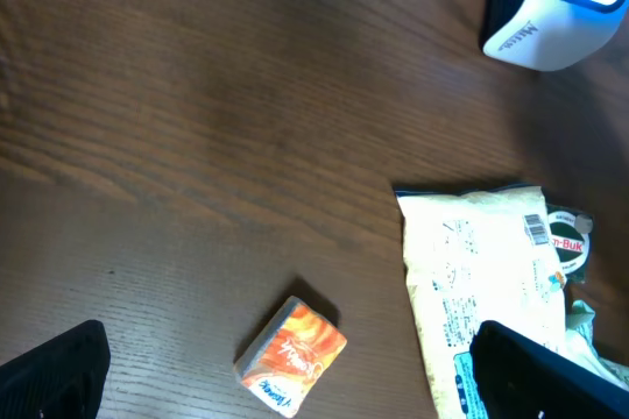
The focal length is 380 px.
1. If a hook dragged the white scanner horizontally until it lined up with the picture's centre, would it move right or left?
Left.
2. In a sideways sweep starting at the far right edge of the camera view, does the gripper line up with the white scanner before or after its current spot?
Before.
